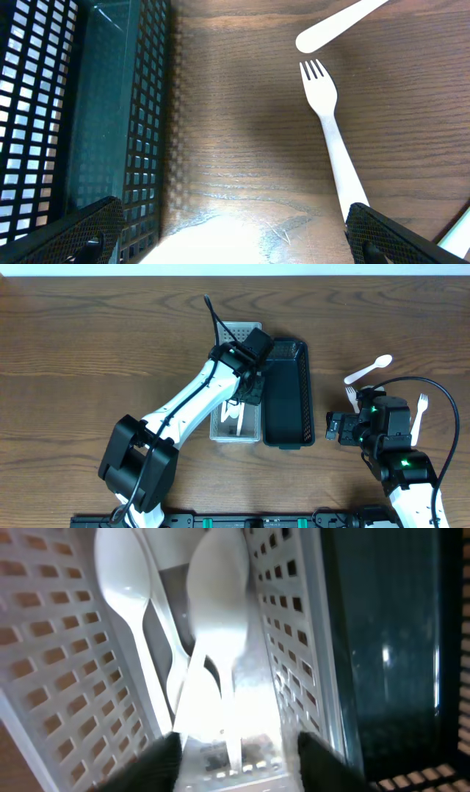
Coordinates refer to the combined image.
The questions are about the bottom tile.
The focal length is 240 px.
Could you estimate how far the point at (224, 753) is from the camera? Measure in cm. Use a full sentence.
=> The camera is separated from the point at (224, 753) by 19.7 cm.
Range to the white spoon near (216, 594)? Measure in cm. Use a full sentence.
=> The white spoon near (216, 594) appears at a camera distance of 15.7 cm.
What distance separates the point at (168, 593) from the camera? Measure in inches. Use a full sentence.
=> The range from the camera to the point at (168, 593) is 6.2 in.
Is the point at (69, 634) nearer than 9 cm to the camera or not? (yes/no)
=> No
